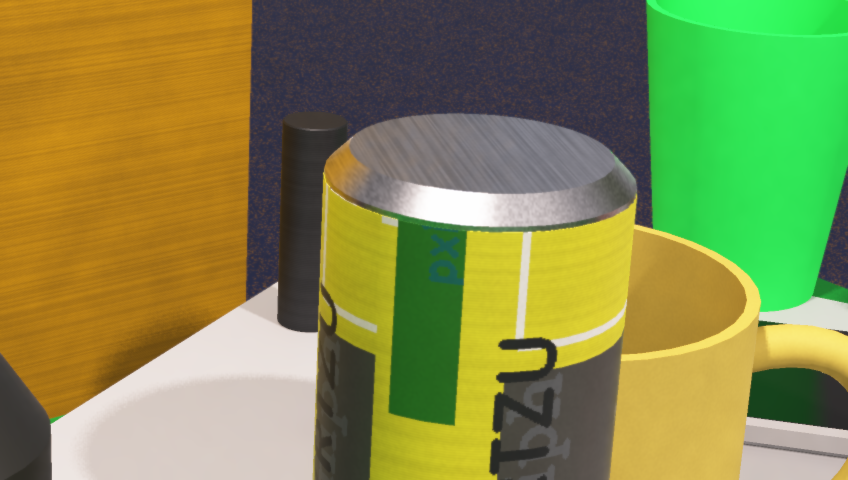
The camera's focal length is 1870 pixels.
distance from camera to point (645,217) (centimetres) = 332.5
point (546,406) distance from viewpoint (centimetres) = 30.6
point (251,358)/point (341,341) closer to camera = point (341,341)
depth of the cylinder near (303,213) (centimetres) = 56.7
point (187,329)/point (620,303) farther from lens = point (187,329)
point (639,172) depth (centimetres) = 357.2
